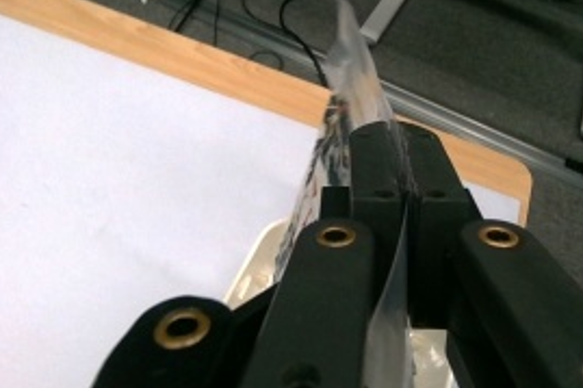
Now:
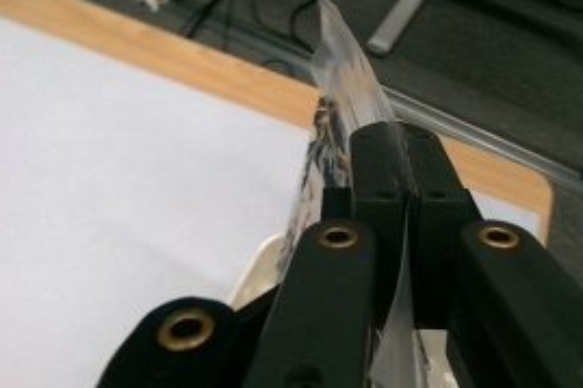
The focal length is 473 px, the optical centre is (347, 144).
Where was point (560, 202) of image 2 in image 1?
[544, 188]
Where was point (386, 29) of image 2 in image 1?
[375, 19]
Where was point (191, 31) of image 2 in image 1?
[181, 22]
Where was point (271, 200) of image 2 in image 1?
[270, 190]
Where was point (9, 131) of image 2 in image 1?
[16, 127]
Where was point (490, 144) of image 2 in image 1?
[477, 132]
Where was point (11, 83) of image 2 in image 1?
[16, 80]
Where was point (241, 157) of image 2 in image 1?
[240, 149]
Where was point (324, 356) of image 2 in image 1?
on the gripper
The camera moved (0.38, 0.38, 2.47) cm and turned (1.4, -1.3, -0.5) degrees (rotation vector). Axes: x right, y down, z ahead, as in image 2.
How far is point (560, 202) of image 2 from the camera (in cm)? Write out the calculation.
Same point in image 1: (544, 188)
Lens distortion: small
With the camera's turn undone = (544, 188) rotated by (-1.4, 1.3, 0.5) degrees = (557, 202)
Parallax in x = 557 - 560 = -3 px, too small to triangulate
Estimated depth ≈ 120.4 cm
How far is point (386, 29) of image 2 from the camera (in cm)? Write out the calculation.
Same point in image 1: (375, 19)
Lens distortion: small
With the camera's turn undone = (375, 19) rotated by (-1.4, 1.3, 0.5) degrees = (387, 31)
Parallax in y = 31 - 29 = 2 px, too small to triangulate
Estimated depth ≈ 149.5 cm
